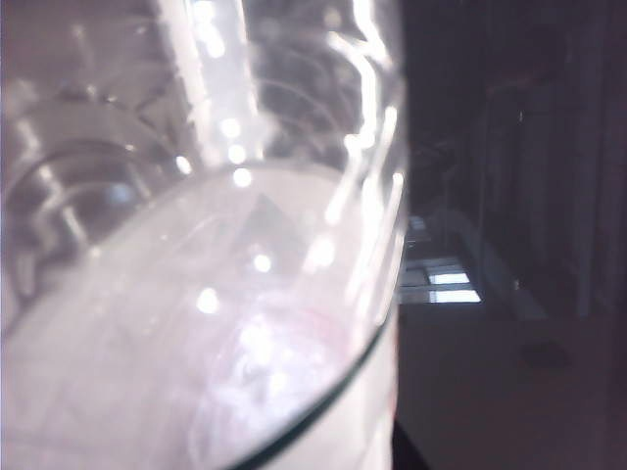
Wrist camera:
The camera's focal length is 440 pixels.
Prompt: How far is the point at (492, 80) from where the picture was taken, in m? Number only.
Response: 0.375

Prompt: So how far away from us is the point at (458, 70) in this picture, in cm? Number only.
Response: 38.2

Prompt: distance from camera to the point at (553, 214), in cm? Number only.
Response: 37.9

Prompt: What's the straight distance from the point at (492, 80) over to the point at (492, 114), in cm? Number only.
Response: 2.7

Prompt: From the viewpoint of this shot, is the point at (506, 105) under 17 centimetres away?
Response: No.

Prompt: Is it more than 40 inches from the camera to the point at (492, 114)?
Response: No.

